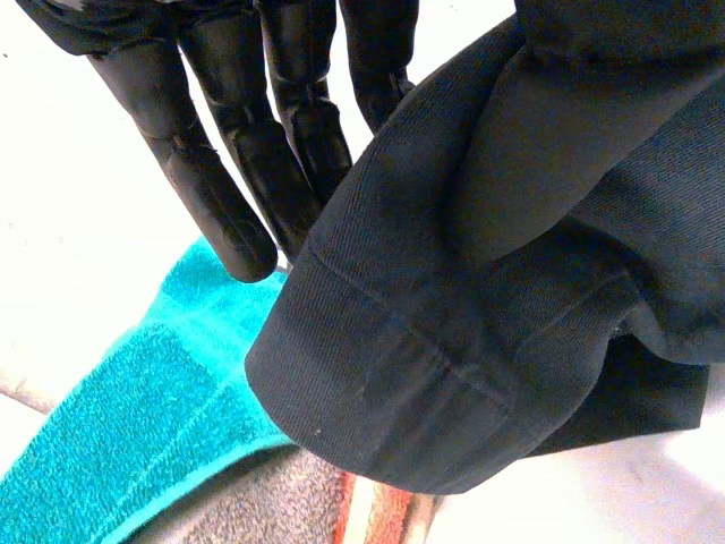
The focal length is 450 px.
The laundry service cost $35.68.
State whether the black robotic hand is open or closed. Open, with fingers extended.
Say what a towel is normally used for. Drying things.
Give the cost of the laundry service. The laundry service cost $35.68.
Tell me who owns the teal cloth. Can't tell from the photo.
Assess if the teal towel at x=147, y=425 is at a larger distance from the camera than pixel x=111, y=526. yes
